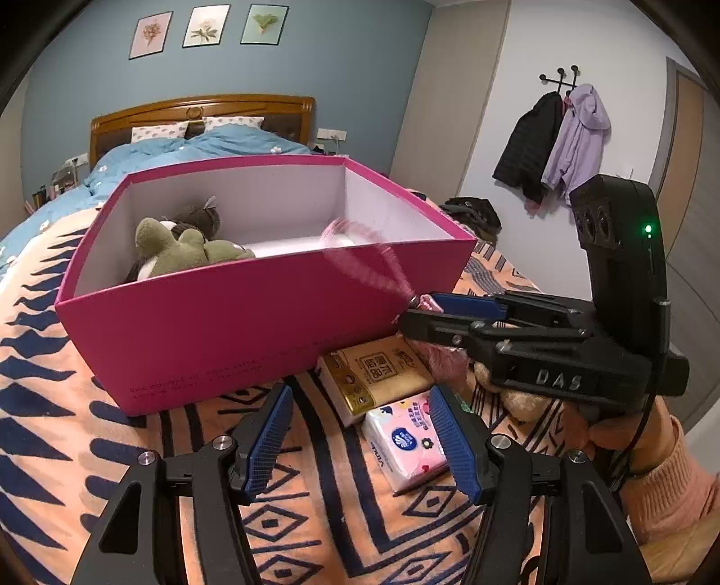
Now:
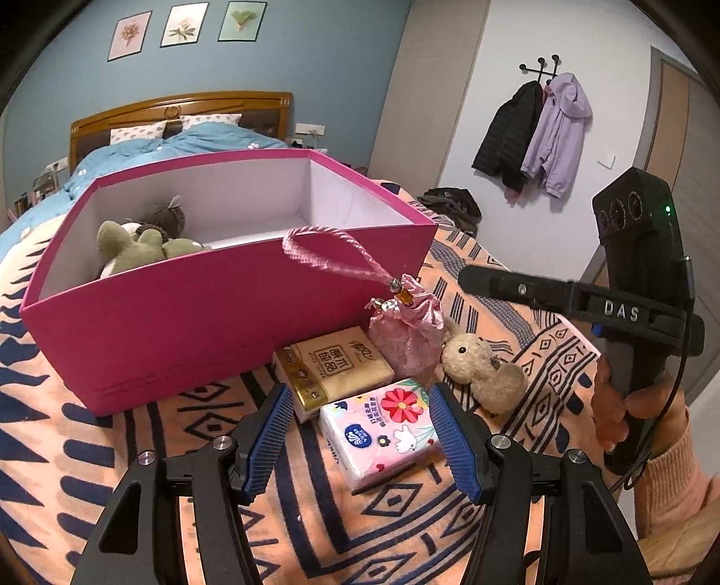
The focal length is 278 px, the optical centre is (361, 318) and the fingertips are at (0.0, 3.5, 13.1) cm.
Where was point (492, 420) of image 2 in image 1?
[520, 427]
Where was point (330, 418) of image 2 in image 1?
[377, 422]
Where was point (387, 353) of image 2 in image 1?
[426, 361]
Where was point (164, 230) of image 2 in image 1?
[200, 230]
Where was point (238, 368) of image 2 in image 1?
[282, 372]
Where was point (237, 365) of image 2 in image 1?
[281, 369]
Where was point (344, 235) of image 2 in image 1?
[386, 248]
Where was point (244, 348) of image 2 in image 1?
[290, 353]
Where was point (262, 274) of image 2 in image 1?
[306, 282]
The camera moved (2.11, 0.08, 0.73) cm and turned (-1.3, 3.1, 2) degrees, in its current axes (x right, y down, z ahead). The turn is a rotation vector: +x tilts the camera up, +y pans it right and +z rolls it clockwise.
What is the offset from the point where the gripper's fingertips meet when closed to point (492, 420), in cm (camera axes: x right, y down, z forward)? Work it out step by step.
Same point in image 1: (520, 427)
Lens distortion: too large to triangulate
Estimated depth ≈ 20.3 cm
Right of the camera ≈ 11.0 cm
Down from the camera ≈ 8.6 cm
Offset = (right, down, depth) − fingertips = (11.0, 8.6, 20.3) − (0.0, 3.5, 13.1) = (11.0, 5.1, 7.2) cm
Between the fingers? no
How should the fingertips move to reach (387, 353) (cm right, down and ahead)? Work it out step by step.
Same point in image 1: (426, 361)
Lens distortion: too large to triangulate
Estimated depth ≈ 19.9 cm
Right of the camera = (x − centre x) × depth / focal length = (387 − 361) × 19.9 / 278 = 1.9 cm
Down from the camera = (y − centre y) × depth / focal length = (353 − 318) × 19.9 / 278 = 2.5 cm
Offset = (right, down, depth) − fingertips = (1.9, 2.5, 19.9) − (0.0, 3.5, 13.1) = (1.9, -1.0, 6.8) cm
Between the fingers? no
